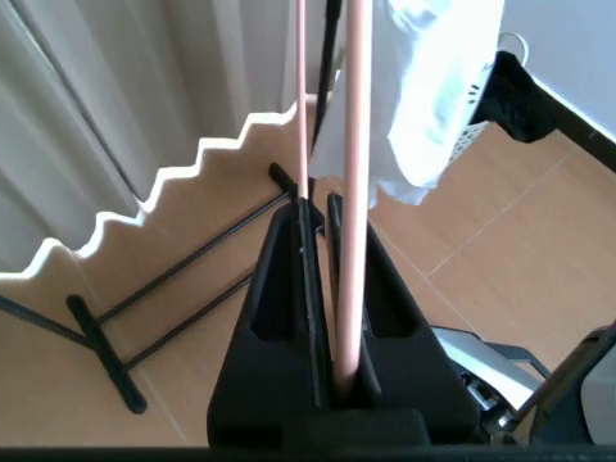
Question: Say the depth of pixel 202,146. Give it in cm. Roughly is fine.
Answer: 146

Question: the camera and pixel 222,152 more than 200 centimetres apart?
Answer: no

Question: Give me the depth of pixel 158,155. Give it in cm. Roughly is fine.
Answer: 131

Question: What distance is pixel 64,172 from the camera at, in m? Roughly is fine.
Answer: 1.07

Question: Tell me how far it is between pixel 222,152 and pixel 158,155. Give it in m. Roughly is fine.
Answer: 0.24

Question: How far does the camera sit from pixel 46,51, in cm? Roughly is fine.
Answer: 78

